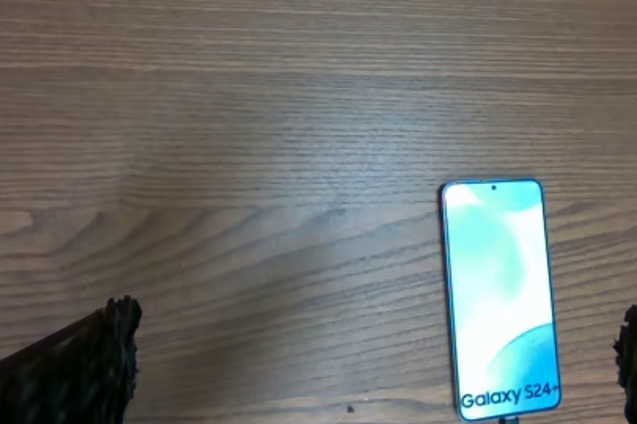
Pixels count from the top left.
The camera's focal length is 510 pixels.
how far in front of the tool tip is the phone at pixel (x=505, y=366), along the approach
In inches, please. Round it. About 7 inches.
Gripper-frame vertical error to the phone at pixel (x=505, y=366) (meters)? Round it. Down by 0.21 meters.
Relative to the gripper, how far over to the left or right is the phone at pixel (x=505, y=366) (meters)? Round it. Right by 0.08 meters.
